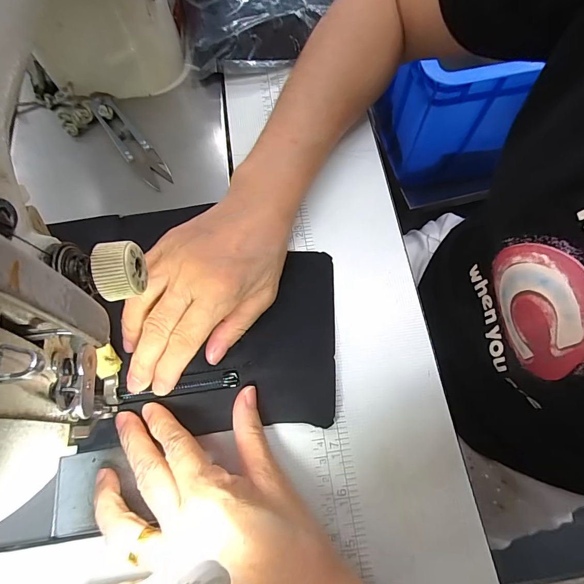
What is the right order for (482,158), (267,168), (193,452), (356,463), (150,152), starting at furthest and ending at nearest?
(482,158)
(150,152)
(267,168)
(356,463)
(193,452)

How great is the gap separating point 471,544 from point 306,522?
4.02 inches

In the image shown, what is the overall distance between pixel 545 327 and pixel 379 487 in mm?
133

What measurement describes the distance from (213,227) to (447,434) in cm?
19.0

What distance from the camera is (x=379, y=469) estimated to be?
0.695 feet

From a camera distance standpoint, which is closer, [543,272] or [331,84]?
[543,272]

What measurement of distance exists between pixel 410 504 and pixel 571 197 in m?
0.191

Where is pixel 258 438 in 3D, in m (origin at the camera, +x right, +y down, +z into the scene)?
(-0.019, 0.083, 0.202)

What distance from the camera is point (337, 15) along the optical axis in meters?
0.266

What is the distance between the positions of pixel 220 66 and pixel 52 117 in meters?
0.153

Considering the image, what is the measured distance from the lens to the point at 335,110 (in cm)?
24.9

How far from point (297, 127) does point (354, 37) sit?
83mm

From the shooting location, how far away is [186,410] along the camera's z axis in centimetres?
22.4

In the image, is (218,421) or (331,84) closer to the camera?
(218,421)

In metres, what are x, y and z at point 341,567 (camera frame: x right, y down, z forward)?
(0.023, 0.127, 0.165)

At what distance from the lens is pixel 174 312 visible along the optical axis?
0.680 ft

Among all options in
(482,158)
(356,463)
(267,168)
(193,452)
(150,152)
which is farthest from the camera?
(482,158)

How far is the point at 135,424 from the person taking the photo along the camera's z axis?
0.210m

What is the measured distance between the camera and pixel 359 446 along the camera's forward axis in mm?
217

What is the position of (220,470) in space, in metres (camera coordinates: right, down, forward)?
(-0.035, 0.088, 0.176)

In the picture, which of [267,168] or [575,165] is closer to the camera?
[575,165]

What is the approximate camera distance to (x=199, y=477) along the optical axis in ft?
0.554

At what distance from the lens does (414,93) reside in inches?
17.69
